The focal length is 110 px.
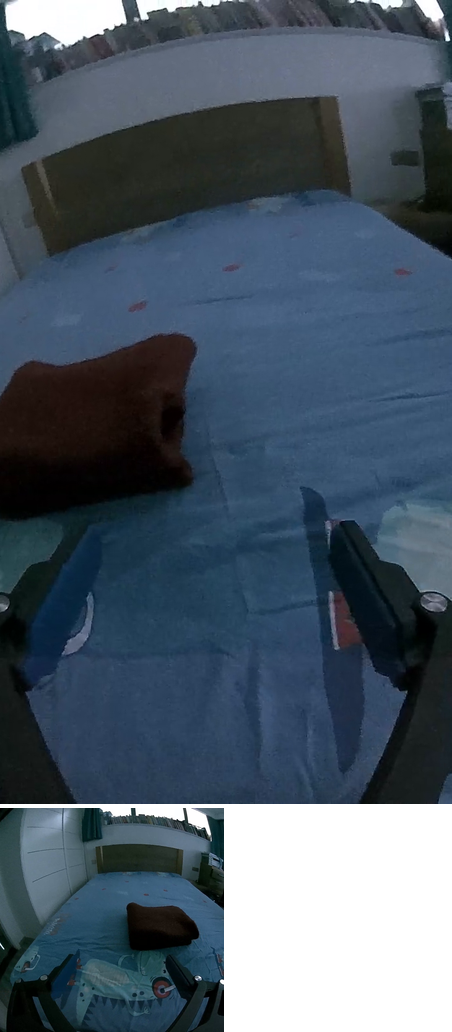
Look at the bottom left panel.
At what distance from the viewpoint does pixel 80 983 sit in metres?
0.238

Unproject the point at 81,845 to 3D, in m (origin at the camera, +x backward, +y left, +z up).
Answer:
(-1.686, 0.623, 1.480)

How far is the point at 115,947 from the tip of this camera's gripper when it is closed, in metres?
0.222

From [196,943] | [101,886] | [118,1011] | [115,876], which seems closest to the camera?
[118,1011]

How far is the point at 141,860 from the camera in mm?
1716

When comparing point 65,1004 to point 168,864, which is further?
point 168,864

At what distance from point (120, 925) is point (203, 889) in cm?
190.3

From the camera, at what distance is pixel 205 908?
55.7 cm

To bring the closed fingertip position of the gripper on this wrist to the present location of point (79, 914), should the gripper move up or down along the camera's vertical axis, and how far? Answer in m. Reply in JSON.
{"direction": "up", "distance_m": 0.068}

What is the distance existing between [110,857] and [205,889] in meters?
1.890

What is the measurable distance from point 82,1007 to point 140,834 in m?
2.283

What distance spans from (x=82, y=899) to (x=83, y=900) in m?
0.036

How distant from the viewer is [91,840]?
1653mm

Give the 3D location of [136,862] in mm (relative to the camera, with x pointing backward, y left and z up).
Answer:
(-1755, -434, 1076)

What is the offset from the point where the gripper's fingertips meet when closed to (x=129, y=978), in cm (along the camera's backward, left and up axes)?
(-11.8, -3.5, -11.1)

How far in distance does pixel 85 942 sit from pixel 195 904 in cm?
76.9

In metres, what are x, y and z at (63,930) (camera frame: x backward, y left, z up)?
(-0.439, 0.216, -0.046)

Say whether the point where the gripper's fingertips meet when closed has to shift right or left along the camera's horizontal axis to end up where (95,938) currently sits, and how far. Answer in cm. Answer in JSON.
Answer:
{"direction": "left", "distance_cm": 7.0}

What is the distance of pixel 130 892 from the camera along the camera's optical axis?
2.619 ft

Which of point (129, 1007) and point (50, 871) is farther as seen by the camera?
point (50, 871)

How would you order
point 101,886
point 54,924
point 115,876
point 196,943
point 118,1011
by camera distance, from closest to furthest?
point 118,1011, point 196,943, point 54,924, point 101,886, point 115,876

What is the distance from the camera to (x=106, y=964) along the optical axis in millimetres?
290

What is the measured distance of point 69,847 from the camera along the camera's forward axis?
4.340ft

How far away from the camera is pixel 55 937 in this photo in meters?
0.404

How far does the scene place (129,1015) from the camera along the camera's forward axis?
0.526 ft

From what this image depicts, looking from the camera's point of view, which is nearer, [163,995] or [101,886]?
[163,995]

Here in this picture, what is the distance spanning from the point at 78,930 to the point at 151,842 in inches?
79.48
